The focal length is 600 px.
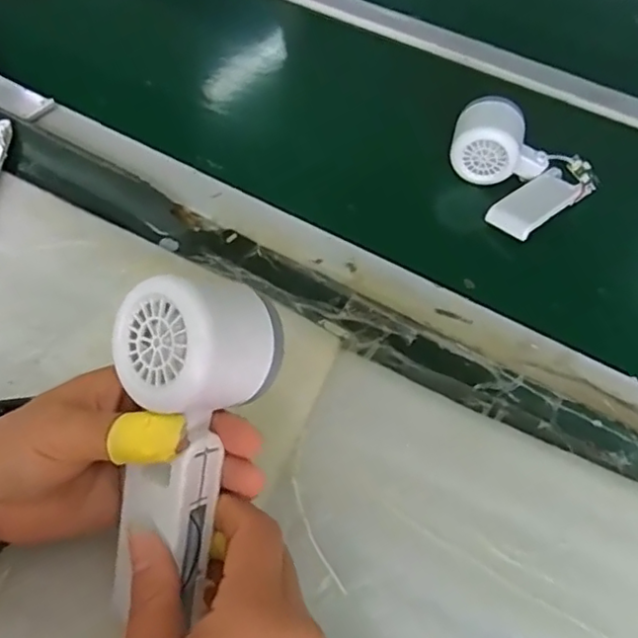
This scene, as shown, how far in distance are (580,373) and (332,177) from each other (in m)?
0.532

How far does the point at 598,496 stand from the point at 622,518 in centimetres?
1.7

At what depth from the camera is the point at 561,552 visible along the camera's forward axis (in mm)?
350

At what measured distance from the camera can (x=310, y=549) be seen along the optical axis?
1.107ft

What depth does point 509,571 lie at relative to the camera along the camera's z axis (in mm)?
343

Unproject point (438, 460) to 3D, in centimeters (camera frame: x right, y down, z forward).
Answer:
(7.4, 8.9, 37.8)

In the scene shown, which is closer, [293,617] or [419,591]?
[293,617]

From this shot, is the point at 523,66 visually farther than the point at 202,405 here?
Yes

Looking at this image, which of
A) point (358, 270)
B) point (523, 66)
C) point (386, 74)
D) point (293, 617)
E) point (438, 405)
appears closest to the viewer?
point (293, 617)

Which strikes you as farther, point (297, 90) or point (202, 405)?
point (297, 90)

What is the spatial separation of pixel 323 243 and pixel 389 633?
0.278m

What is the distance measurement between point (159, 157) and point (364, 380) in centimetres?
27.7

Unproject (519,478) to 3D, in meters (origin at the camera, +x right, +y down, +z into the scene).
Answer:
(0.125, 0.099, 0.376)

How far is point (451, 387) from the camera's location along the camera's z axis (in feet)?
1.348

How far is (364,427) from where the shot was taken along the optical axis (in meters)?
0.384

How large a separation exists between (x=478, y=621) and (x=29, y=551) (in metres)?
0.245

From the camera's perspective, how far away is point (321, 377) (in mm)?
399

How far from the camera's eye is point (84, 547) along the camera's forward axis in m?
0.329

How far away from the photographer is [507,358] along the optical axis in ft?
1.410

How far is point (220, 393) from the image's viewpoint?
0.260 m

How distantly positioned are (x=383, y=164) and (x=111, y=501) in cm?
64.3

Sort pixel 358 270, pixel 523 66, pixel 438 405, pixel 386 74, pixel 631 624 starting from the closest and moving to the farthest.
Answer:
pixel 631 624
pixel 438 405
pixel 358 270
pixel 523 66
pixel 386 74

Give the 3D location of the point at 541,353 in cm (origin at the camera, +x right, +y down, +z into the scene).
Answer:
(15.8, 2.4, 43.0)
